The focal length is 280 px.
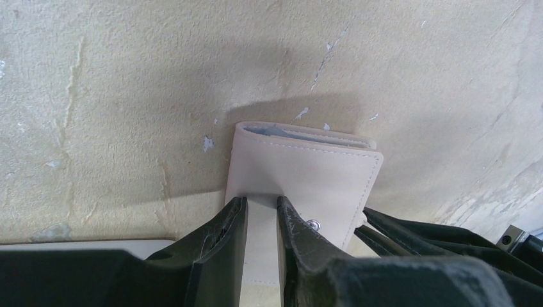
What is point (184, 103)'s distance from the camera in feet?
0.405

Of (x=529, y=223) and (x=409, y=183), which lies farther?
(x=529, y=223)

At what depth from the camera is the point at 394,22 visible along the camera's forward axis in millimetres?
147

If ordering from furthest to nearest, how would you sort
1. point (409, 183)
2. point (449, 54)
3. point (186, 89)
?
point (409, 183), point (449, 54), point (186, 89)

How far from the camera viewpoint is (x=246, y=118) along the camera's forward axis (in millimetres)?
140

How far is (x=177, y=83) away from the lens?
0.386ft

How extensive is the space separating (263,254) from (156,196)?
0.229 ft

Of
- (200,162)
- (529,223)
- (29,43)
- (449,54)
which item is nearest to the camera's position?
(29,43)

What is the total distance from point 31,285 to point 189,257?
0.133 ft

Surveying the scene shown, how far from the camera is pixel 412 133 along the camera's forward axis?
20.4 centimetres

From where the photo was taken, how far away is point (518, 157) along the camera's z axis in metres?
0.308

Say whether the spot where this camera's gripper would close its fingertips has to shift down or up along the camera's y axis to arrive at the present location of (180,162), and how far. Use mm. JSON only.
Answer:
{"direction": "up", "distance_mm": 22}

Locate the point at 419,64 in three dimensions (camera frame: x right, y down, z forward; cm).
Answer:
(9.0, -5.8, 17.1)

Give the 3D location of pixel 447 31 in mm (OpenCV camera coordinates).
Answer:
(105, -77, 166)

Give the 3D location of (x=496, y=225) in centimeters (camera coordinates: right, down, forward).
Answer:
(32.5, 10.2, 40.1)

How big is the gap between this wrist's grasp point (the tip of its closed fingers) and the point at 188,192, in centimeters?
4.0

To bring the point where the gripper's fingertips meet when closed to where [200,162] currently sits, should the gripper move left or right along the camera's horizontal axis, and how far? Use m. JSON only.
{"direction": "left", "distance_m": 0.031}

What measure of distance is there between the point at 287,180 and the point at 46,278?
114mm

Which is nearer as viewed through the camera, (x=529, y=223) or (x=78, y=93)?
(x=78, y=93)

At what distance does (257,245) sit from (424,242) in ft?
0.306

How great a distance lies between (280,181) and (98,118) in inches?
3.35

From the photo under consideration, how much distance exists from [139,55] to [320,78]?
87 millimetres

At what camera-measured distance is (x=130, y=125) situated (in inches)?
4.67

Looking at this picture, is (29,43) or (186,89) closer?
(29,43)

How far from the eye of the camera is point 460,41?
17.5 centimetres

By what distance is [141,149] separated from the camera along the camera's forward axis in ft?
0.412

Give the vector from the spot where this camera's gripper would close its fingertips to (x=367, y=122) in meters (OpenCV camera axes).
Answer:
(0.067, -0.047, 0.029)
